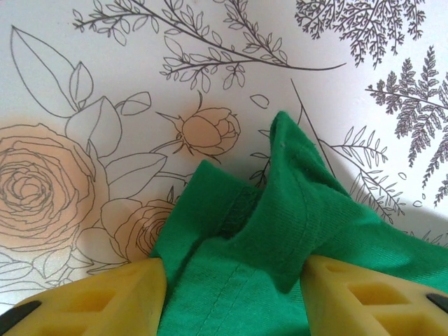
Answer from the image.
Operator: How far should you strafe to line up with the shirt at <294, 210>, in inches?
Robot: right by 0.8 inches
